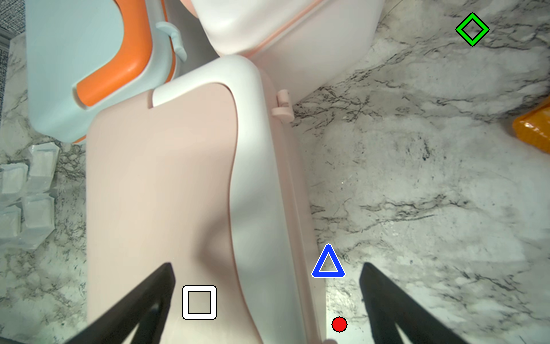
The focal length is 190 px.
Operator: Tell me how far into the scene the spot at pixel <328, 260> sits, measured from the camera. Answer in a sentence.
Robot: The range from the camera to the spot at pixel <328, 260> is 9.0 inches.
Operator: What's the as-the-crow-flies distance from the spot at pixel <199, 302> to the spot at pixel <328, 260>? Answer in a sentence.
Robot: As the crow flies, the spot at pixel <199, 302> to the spot at pixel <328, 260> is 6.6 inches.
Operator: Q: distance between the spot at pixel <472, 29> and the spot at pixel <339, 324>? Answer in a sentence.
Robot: The actual distance between the spot at pixel <472, 29> and the spot at pixel <339, 324> is close to 13.4 inches.
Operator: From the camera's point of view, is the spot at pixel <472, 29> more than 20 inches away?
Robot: no
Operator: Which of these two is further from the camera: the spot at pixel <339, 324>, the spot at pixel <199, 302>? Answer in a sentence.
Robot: Comparing how far the spot at pixel <339, 324> and the spot at pixel <199, 302> are from the camera, the farther is the spot at pixel <339, 324>.
